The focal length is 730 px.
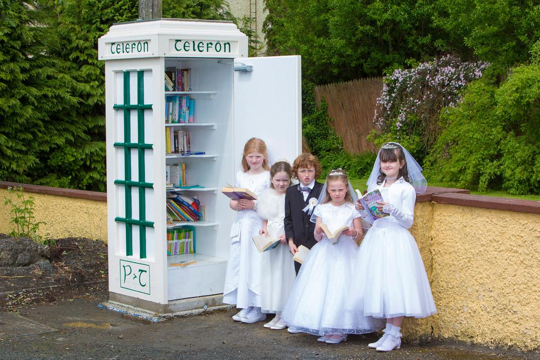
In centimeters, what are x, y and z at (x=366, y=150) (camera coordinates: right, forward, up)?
(219, 1666, 68)

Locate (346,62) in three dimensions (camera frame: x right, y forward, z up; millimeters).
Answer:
(1793, 17234, 2743)

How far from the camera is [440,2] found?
14.2 meters

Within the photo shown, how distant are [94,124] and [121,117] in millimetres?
5355

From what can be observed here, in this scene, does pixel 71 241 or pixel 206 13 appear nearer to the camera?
pixel 71 241

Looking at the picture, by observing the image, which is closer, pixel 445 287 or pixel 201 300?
pixel 445 287

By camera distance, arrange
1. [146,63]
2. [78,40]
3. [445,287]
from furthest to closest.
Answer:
1. [78,40]
2. [146,63]
3. [445,287]

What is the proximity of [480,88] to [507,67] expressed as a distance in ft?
2.32

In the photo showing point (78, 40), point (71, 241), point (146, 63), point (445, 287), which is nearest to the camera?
point (445, 287)

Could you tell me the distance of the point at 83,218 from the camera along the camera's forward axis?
32.8ft

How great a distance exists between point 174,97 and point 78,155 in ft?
16.8

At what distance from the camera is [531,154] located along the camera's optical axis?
10852mm

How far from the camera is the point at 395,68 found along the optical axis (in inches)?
609

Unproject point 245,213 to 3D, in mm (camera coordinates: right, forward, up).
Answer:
(-229, 6836, -314)

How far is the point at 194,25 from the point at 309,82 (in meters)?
11.3

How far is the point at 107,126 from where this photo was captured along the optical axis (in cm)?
743

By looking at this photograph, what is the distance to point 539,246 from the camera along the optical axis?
512 cm

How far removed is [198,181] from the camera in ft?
25.6

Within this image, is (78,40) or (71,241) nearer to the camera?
(71,241)

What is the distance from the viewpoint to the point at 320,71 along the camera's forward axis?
18.4 m

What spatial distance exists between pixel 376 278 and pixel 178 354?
1628 mm

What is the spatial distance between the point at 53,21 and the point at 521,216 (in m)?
10.1

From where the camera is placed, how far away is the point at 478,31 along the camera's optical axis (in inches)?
475
